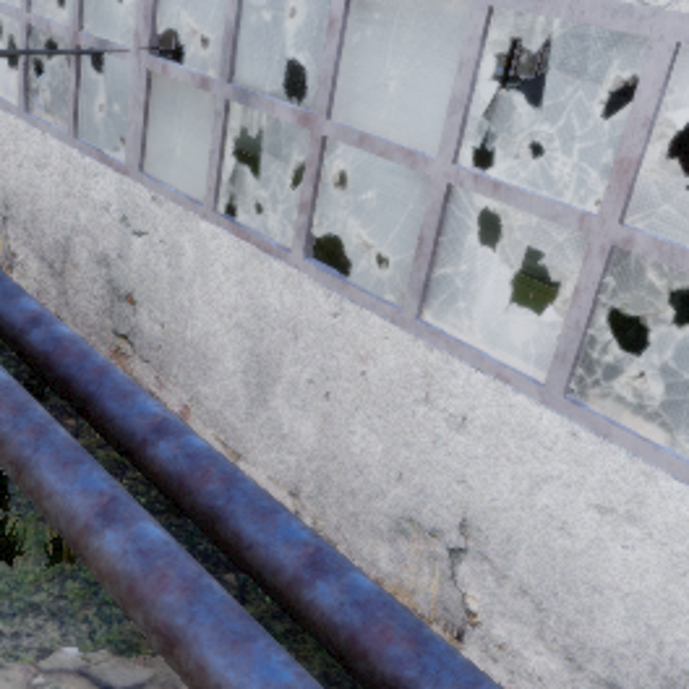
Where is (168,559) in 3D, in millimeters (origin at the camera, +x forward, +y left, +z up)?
(5659, 1201, -1460)

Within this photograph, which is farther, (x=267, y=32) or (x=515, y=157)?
(x=267, y=32)

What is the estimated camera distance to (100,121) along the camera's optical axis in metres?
18.1

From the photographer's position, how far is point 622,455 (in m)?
5.25

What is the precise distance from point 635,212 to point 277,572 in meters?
6.67

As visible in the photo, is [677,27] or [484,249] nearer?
[677,27]

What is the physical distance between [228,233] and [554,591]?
4.20 m

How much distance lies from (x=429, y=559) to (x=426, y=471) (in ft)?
2.39

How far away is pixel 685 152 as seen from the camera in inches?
568

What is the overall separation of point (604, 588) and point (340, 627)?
5.73ft

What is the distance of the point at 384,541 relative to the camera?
6924 mm

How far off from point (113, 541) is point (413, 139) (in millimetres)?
8417

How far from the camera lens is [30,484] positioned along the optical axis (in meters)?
6.49

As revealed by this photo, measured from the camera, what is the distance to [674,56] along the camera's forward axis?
184 inches

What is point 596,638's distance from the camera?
5.62m

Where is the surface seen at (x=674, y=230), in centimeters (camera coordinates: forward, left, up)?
(994, -388, 134)

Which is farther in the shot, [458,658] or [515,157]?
[515,157]

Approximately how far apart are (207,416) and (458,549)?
321cm

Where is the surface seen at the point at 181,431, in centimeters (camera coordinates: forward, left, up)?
(714, 140, -75)

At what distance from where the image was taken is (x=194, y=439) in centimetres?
707

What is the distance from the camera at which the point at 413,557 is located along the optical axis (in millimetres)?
6717

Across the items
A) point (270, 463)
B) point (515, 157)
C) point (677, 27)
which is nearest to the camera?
point (677, 27)

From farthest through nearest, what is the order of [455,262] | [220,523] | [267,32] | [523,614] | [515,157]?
1. [267,32]
2. [515,157]
3. [455,262]
4. [220,523]
5. [523,614]
